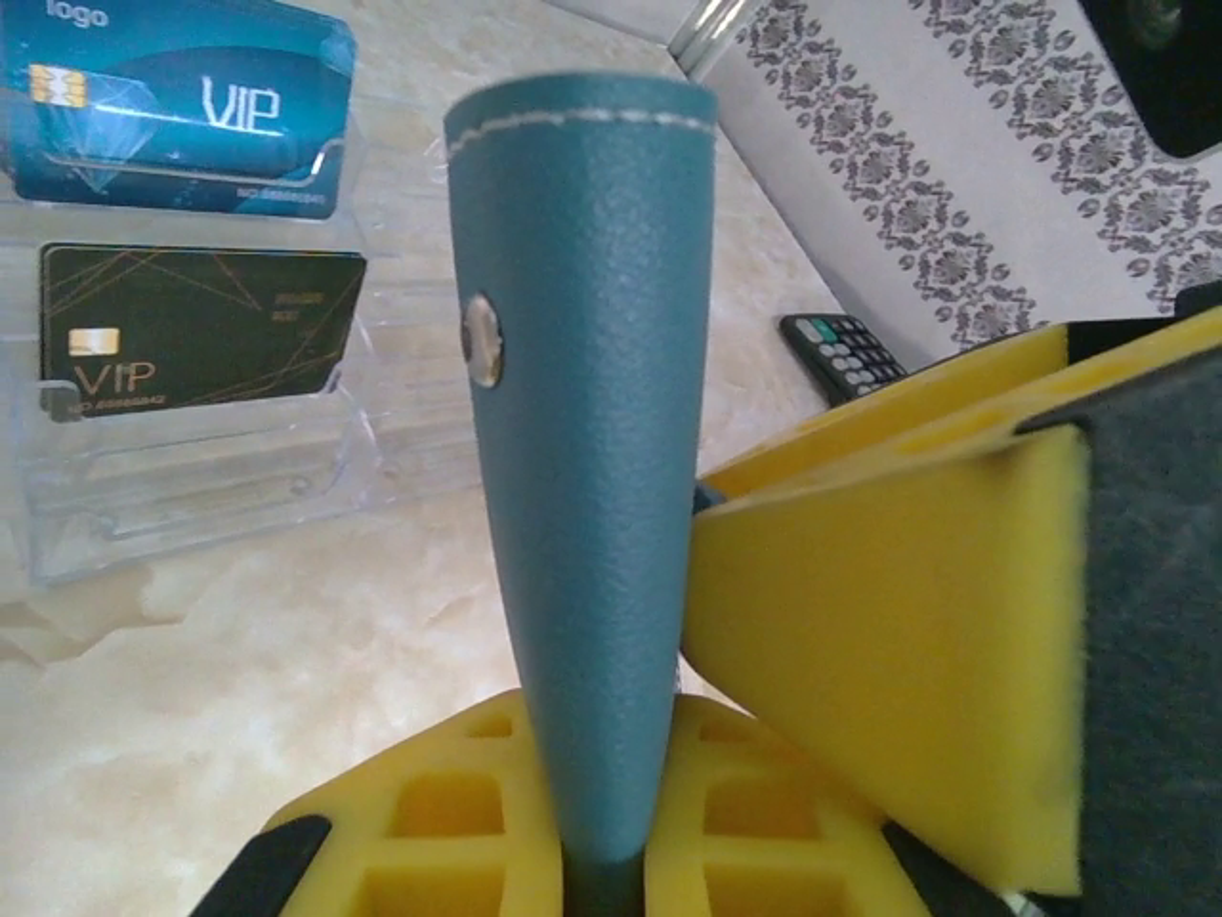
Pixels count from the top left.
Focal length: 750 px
Question: Can you estimate how long the black VIP card at pixel (199, 323) is? (Unit: meters) Format: JSON
Answer: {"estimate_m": 0.085}

Question: Does the holder or the blue VIP card at pixel (184, 96) sit farther from the camera? Format: JSON
Answer: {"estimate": "blue VIP card"}

Question: Give me the depth of the black VIP card at pixel (199, 323). (Unit: meters) Format: JSON
Answer: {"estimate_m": 0.212}

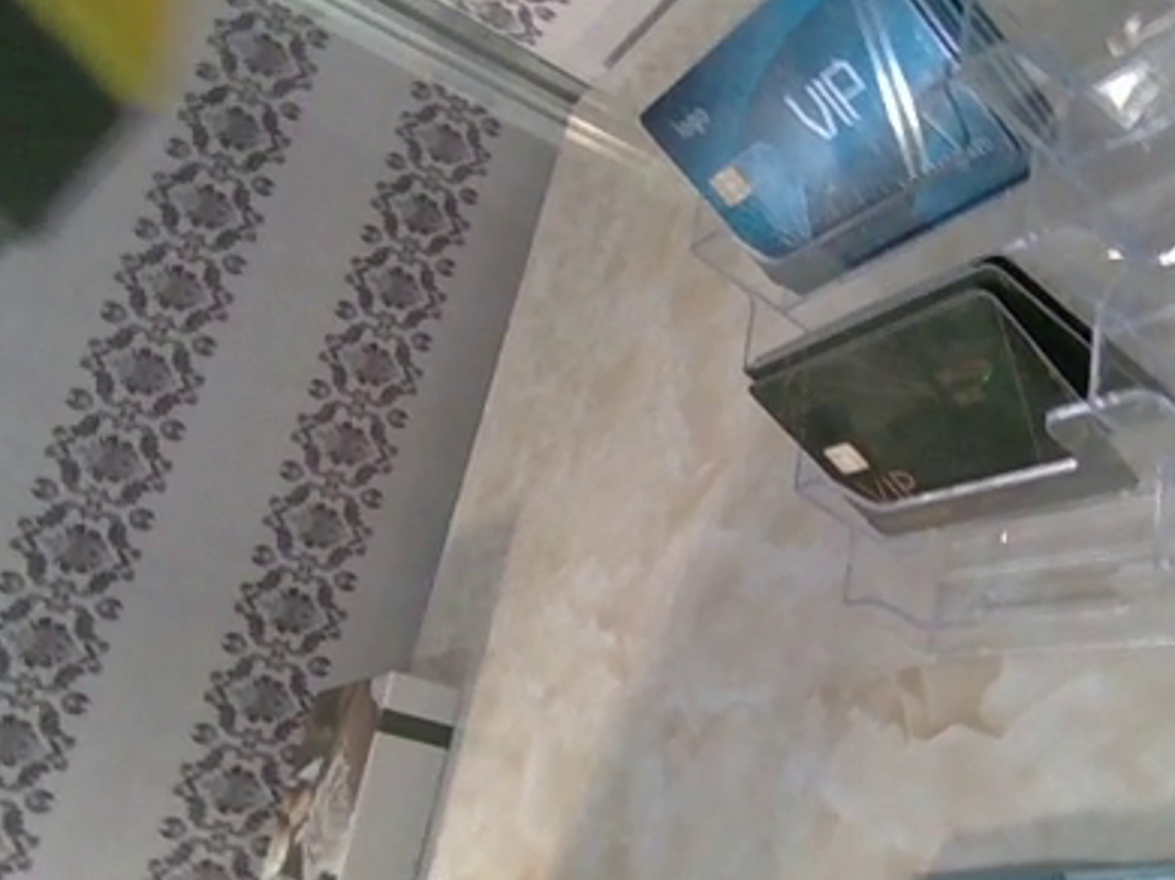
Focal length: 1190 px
Question: Give me the depth of the blue VIP card at pixel (845, 103). (Unit: meters) Format: JSON
Answer: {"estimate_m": 0.246}

